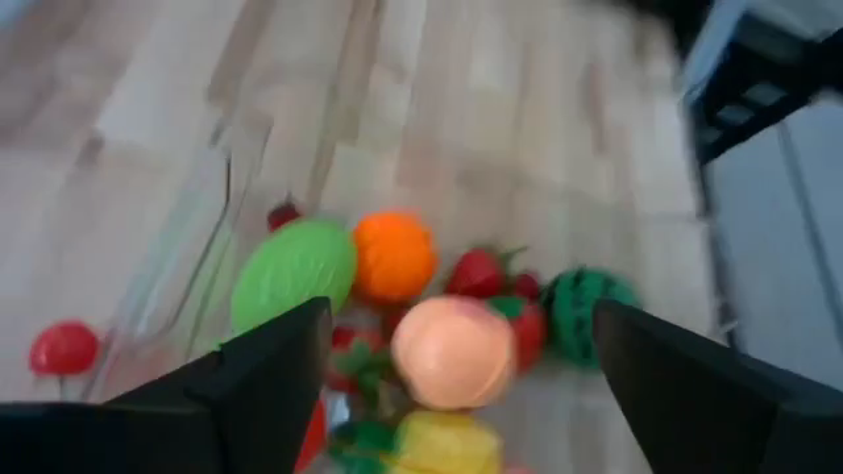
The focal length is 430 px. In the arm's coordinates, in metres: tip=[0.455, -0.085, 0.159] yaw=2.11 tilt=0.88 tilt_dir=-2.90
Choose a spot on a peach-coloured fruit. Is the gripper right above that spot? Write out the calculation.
Peach-coloured fruit: at (452, 352)
Going straight down, the gripper lands at: (367, 386)
Offset right in the image ≈ 0.026 m
Offset up in the image ≈ 0.009 m
Image right, in the arm's axes = (cos(yaw), sin(yaw)) = (cos(2.11), sin(2.11)) = (-0.513, 0.858)
Image up, in the arm's axes = (-sin(yaw), cos(yaw)) = (-0.858, -0.513)
Move = offset right · image right + offset up · image up = 0.026 · (-0.513, 0.858) + 0.009 · (-0.858, -0.513) = (-0.021, 0.018) m
New position = tip + move = (0.455, -0.085) + (-0.021, 0.018) = (0.434, -0.067) m
Distance to move = √((-0.021)² + 0.018²) = 0.028 m
Lined up (within 0.02 m)? 0.028 ≥ 0.02, so no
